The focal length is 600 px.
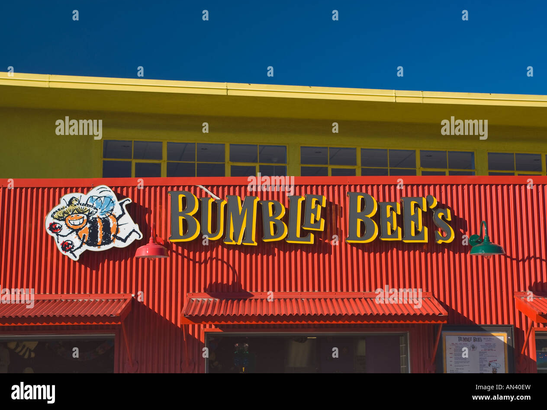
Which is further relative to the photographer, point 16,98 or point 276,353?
point 16,98

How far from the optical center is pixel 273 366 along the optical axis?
13057mm

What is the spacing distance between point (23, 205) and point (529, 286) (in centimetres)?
1108

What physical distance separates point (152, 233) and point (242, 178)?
228 cm

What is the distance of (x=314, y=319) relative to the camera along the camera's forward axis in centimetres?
1181

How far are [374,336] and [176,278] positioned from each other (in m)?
4.42

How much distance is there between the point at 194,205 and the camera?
1309 centimetres

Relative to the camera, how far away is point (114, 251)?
13.0m

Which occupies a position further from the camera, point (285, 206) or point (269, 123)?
point (269, 123)

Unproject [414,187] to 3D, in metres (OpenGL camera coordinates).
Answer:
(3.14, 0.38, -13.41)

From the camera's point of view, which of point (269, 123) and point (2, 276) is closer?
point (2, 276)

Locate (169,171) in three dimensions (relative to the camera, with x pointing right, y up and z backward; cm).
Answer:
(-316, 104, -1842)

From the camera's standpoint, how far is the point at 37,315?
11.6 metres

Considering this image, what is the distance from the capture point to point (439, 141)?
19.8 metres

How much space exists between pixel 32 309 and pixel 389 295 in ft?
24.0

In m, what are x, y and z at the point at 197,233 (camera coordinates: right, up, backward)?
(-1.64, -0.61, -13.01)

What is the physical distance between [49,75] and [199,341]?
30.5 feet

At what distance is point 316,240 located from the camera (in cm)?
1320

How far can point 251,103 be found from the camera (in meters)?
18.4

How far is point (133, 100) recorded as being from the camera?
1787cm
